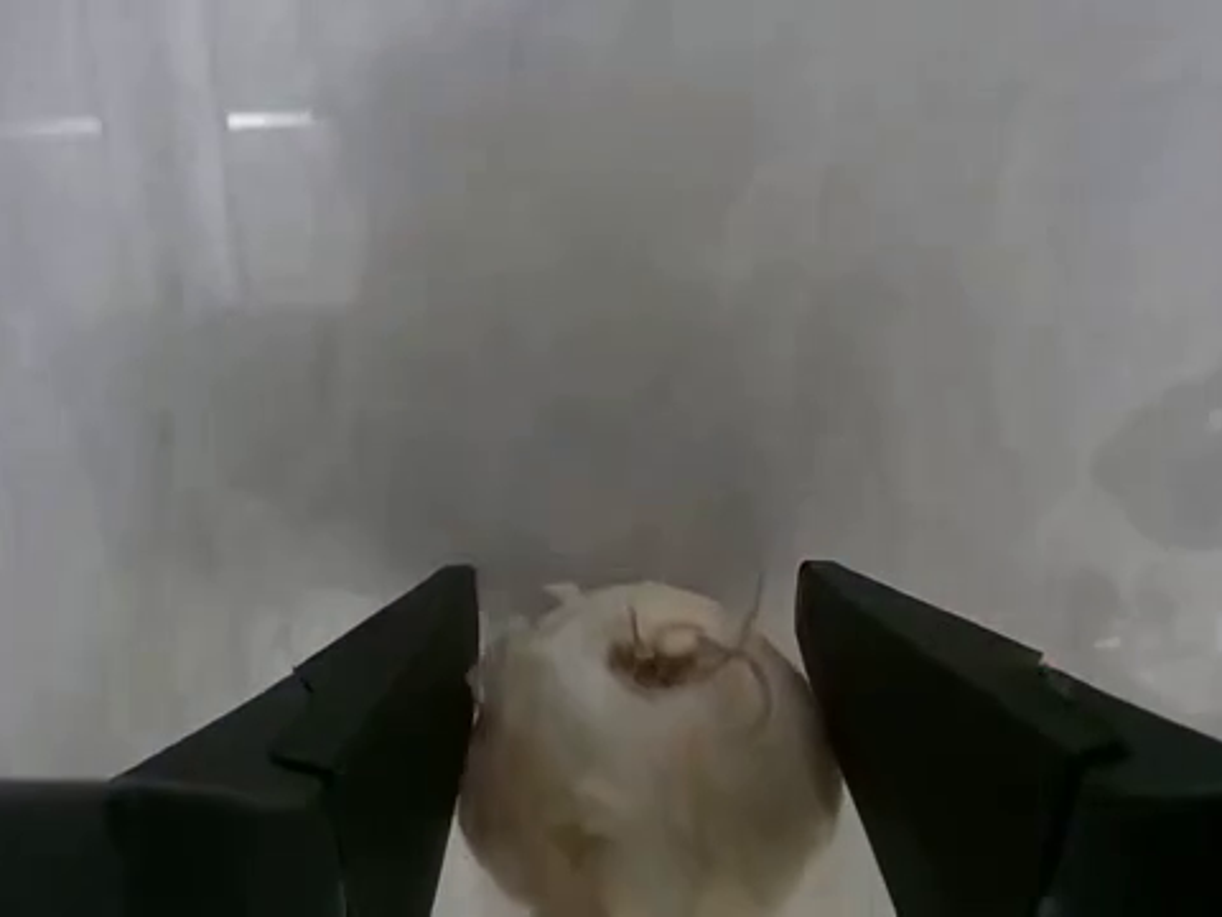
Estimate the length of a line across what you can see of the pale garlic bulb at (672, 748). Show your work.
True size ≈ 4.1 cm
Opposite edges: (472, 748), (831, 748)
Size in the image = 831 − 472 = 359 px
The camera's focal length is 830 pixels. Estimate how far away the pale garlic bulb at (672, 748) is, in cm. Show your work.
Distance = focal length × true size / size in the image = 830 × 4.1 / 359 = 9.5 cm
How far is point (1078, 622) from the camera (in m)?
0.128
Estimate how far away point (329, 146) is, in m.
0.093
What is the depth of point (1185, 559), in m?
0.127
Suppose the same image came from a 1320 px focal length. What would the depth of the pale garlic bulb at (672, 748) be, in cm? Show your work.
Distance = focal length × true size / size in the image = 1320 × 4.1 / 359 = 15.1 cm
